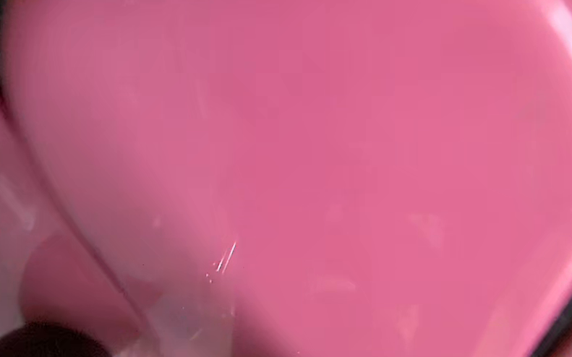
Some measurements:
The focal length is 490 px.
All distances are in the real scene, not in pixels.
Q: How far from point (442, 199) is point (552, 164)? Answer in a sentence.
A: It comes to 0.4 inches.
Q: Camera distance of point (216, 17)? Tell me briefly.
A: 1.6 inches from the camera.
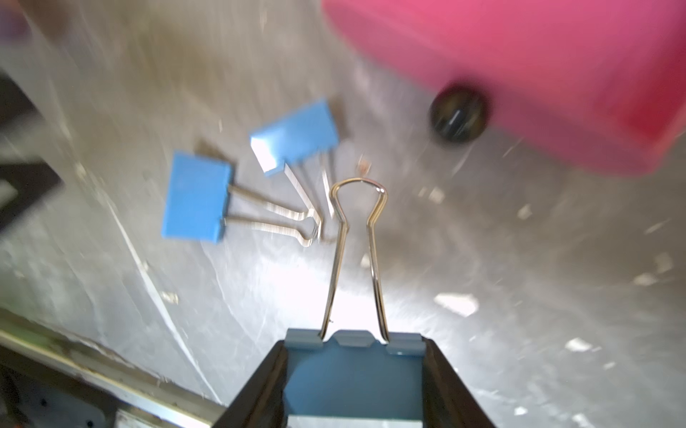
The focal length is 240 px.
Q: How far from point (582, 317) is point (133, 30)? Answer in a sentence.
A: It comes to 13.6 inches.
Q: Camera distance of point (559, 400)? Tell me briefly.
A: 6.1 inches from the camera.
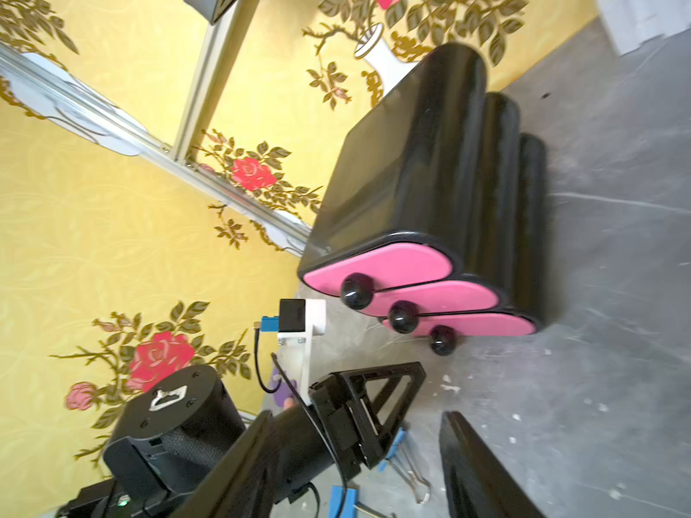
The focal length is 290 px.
Q: How far from point (562, 192) is point (331, 245)? Answer in a sentence.
A: It comes to 10.0 inches.
Q: Camera distance of point (331, 245)? Tell me briefly.
A: 10.4 inches from the camera.
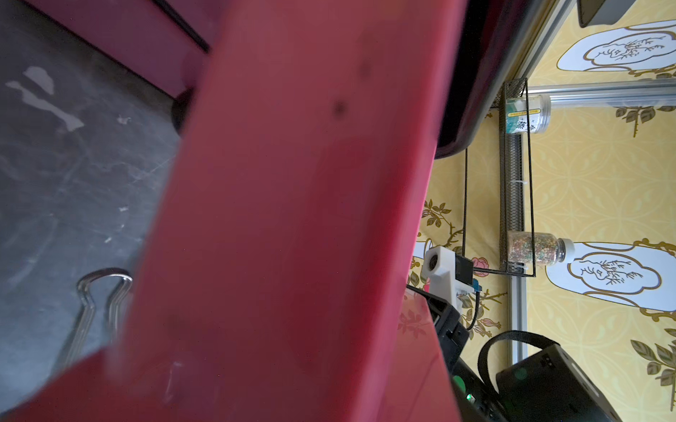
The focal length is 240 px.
Q: How far from point (565, 291) is point (102, 191)? Answer in a sentence.
A: It comes to 31.8 inches.
Q: Camera distance of point (102, 191)? Tell me briefly.
A: 4.8 inches from the camera.
